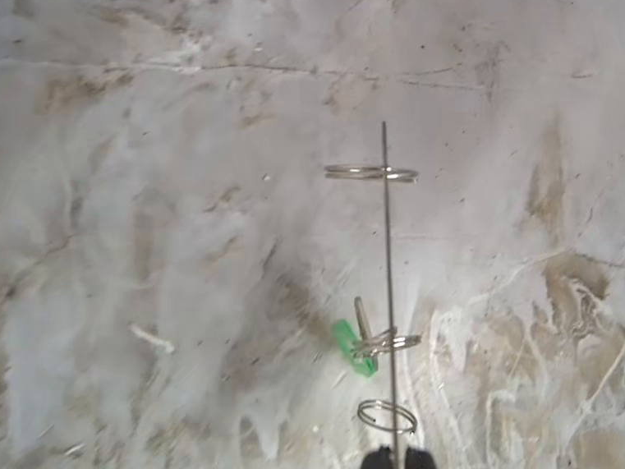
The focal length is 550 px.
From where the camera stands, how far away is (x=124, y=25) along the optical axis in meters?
0.231

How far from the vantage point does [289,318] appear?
249 mm

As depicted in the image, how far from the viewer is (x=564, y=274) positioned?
0.285 metres

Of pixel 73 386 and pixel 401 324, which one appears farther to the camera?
pixel 401 324

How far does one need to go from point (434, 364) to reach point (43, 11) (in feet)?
0.708

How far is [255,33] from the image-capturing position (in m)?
0.243

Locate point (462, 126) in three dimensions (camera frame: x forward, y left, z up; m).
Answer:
(0.269, -0.077, 0.051)

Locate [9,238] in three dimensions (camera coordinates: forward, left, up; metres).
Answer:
(0.223, 0.106, 0.001)

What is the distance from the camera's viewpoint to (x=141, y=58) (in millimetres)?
232

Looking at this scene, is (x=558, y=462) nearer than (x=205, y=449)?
No

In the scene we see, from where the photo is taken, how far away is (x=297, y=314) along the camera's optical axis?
249 millimetres

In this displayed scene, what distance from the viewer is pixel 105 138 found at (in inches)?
9.06

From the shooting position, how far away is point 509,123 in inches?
10.85

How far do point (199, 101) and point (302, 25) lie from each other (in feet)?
0.184

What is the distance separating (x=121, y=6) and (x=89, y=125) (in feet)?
0.153

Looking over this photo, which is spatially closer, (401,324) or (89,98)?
(89,98)

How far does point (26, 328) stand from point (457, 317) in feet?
0.584
